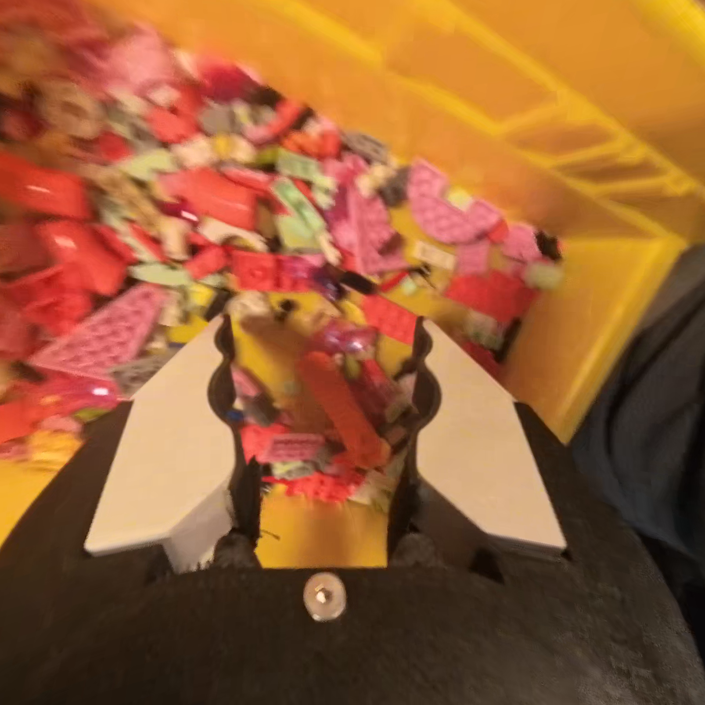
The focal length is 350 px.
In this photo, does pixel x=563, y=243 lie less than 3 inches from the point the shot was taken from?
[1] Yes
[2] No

[2] No

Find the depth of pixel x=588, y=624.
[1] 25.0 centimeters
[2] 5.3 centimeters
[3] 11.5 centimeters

[2] 5.3 centimeters

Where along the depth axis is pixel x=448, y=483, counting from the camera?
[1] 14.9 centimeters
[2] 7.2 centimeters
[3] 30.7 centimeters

[2] 7.2 centimeters

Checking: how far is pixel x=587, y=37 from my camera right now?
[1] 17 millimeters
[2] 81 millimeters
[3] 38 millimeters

[2] 81 millimeters

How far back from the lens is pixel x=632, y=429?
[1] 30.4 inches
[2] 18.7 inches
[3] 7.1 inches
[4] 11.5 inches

[4] 11.5 inches

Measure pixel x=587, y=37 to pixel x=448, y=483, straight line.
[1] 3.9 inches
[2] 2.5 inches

[1] 3.9 inches

